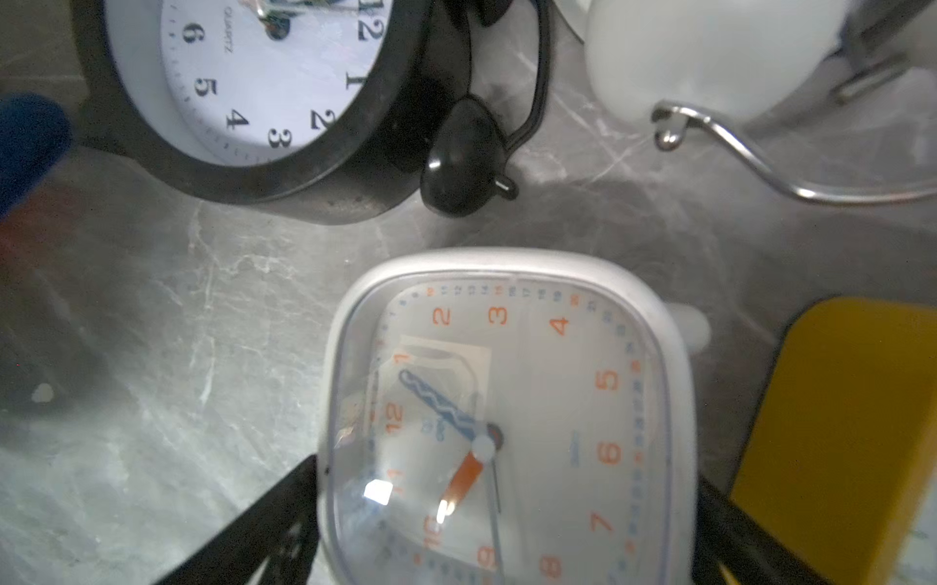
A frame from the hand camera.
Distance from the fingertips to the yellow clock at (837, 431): 9.0 centimetres.
